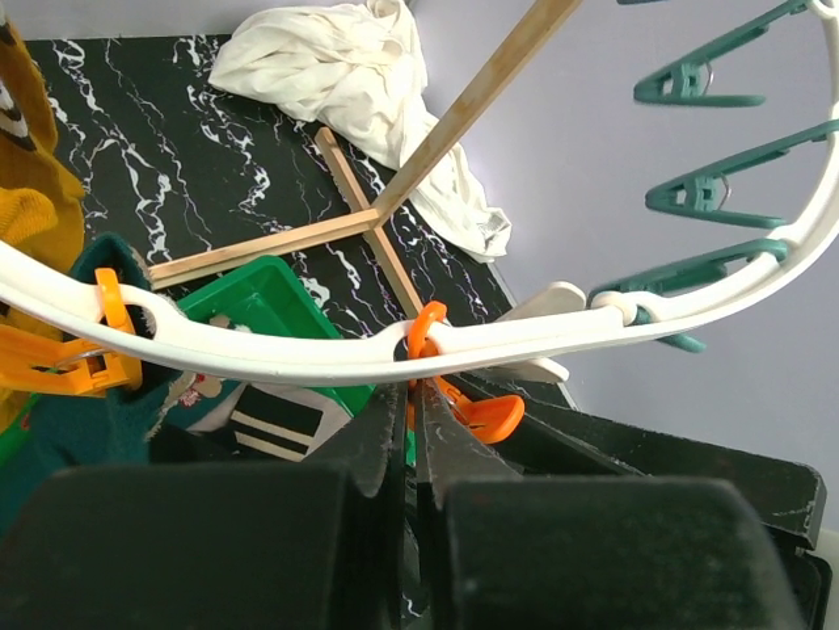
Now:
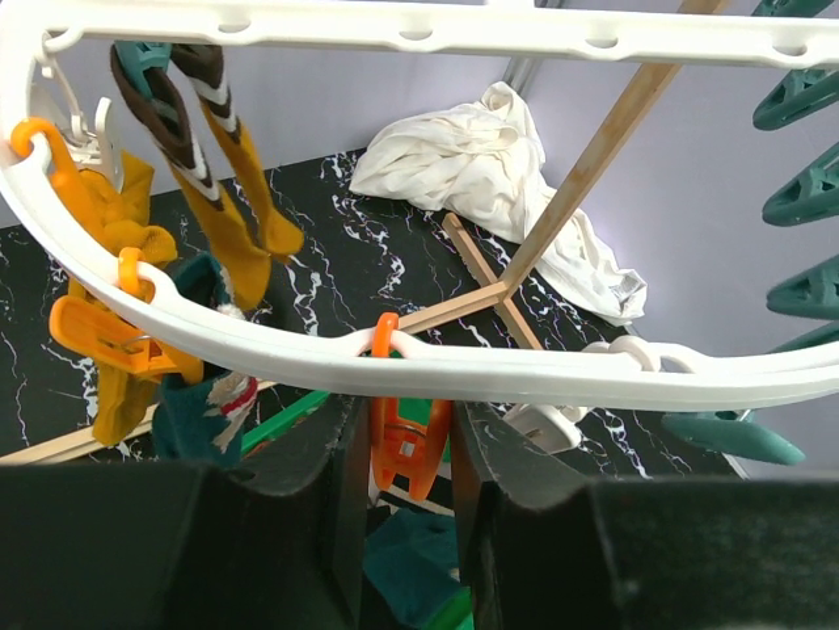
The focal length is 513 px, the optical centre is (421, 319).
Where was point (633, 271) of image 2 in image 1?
[500, 209]
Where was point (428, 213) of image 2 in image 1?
[299, 123]
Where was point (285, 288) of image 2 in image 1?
[124, 189]
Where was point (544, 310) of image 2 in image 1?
[413, 241]
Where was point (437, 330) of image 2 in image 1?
[302, 252]
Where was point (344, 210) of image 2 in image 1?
[201, 106]
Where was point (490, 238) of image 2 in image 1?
[365, 159]
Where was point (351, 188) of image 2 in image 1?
[211, 81]
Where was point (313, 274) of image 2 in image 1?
[161, 177]
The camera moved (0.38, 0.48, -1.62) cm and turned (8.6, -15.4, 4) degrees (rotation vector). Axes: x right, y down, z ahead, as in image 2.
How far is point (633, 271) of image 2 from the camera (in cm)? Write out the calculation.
Same point in image 1: (500, 209)
Lens distortion: small
With the camera's turn undone = (500, 209) rotated by (-8.6, 15.4, -4) degrees = (642, 272)
Disparity in x = 642 - 633 = 9 px, too small to triangulate
Depth ≈ 73.5 cm
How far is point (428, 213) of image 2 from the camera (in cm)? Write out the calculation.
Same point in image 1: (299, 123)
Lens distortion: small
With the camera's turn undone = (299, 123) rotated by (-8.6, 15.4, -4) degrees = (432, 215)
Disparity in x = 432 - 428 = 4 px, too small to triangulate
Depth ≈ 71.5 cm
